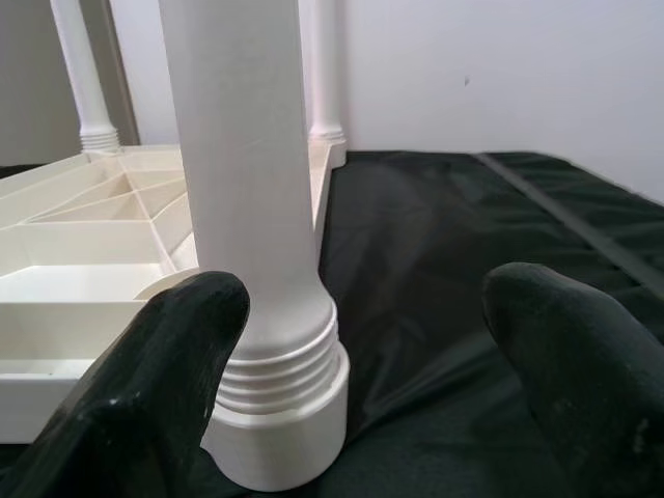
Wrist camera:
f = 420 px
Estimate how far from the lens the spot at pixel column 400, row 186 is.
46.5 cm
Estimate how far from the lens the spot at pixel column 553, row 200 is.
38.7 cm
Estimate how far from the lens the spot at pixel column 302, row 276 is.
13.7 cm
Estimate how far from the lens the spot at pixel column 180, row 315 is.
7.3 cm
